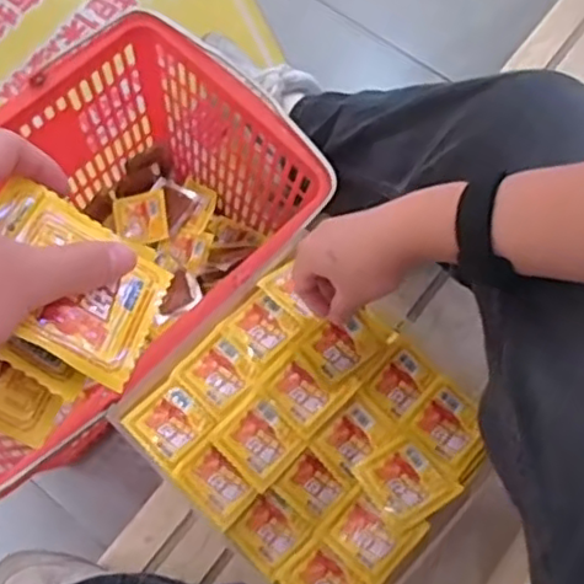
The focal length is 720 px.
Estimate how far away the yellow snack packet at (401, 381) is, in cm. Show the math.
Edge pixels: (422, 354), (378, 408)
True span ≈ 6.3 cm
Span in pixels = √((422 - 378)² + (408 - 354)²) = 70 px
Distance = focal length × true span / span in pixels = 720 × 6.3 / 70 = 64.8 cm
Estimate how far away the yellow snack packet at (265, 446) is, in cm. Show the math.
Edge pixels: (233, 413), (285, 466)
True span ≈ 6.6 cm
Span in pixels = √((285 - 233)² + (466 - 413)²) = 74 px
Distance = focal length × true span / span in pixels = 720 × 6.6 / 74 = 64.2 cm
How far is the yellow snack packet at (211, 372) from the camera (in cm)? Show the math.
Edge pixels: (191, 391), (239, 343)
True span ≈ 6.2 cm
Span in pixels = √((239 - 191)² + (391 - 343)²) = 68 px
Distance = focal length × true span / span in pixels = 720 × 6.2 / 68 = 65.6 cm
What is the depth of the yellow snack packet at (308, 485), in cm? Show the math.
Edge pixels: (290, 465), (335, 506)
True span ≈ 5.3 cm
Span in pixels = √((335 - 290)² + (506 - 465)²) = 61 px
Distance = focal length × true span / span in pixels = 720 × 5.3 / 61 = 62.6 cm
